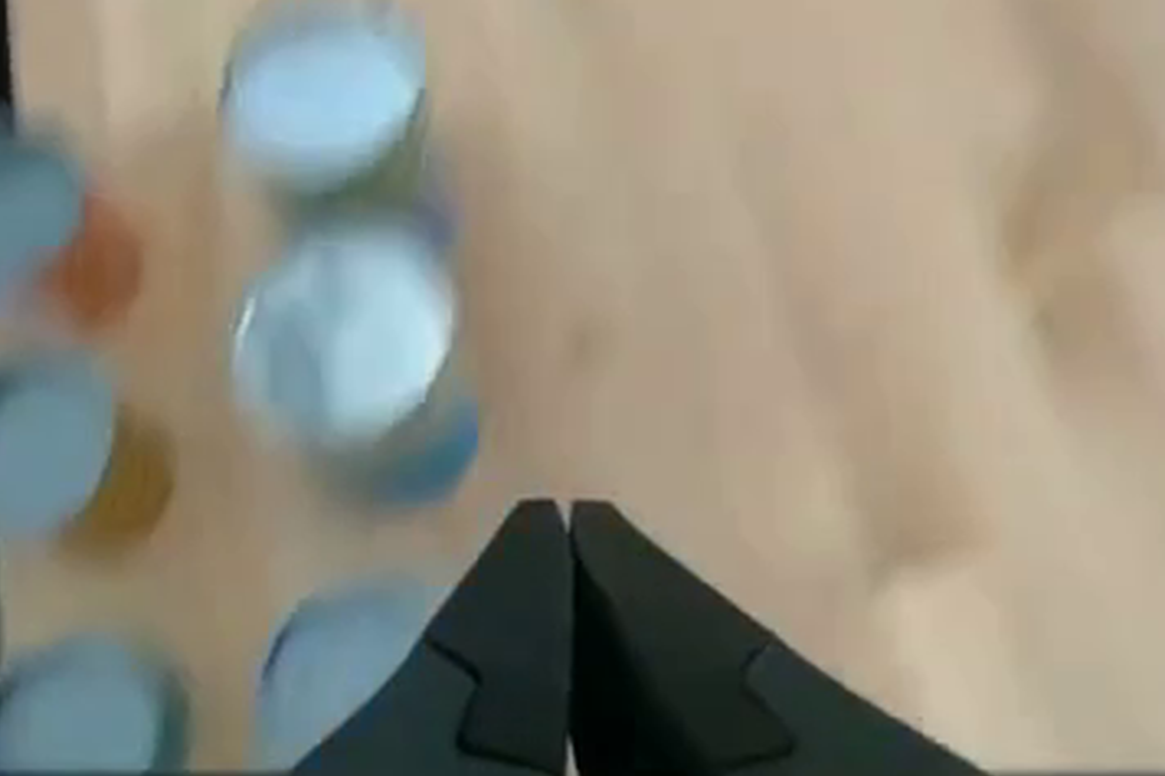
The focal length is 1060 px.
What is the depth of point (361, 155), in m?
0.327
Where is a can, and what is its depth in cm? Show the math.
Pixel: (341, 342)
Endpoints: (238, 391), (453, 349)
Apparent size = sqrt((453 - 238)^2 + (391 - 349)^2) = 219 px
Real size ≈ 6.4 cm
Depth = focal length * real size / apparent size = 1060 * 6.4 / 219 = 31.0 cm
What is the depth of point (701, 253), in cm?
45.3
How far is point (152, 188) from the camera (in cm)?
44.1
